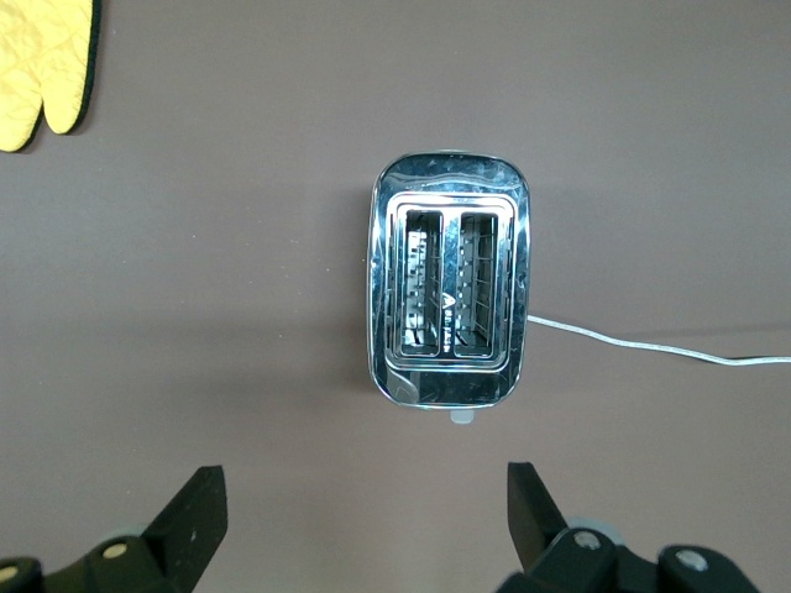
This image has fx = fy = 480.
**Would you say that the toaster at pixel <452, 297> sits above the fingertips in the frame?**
yes

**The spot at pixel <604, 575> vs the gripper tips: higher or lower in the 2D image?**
lower

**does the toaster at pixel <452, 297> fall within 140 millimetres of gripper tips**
no

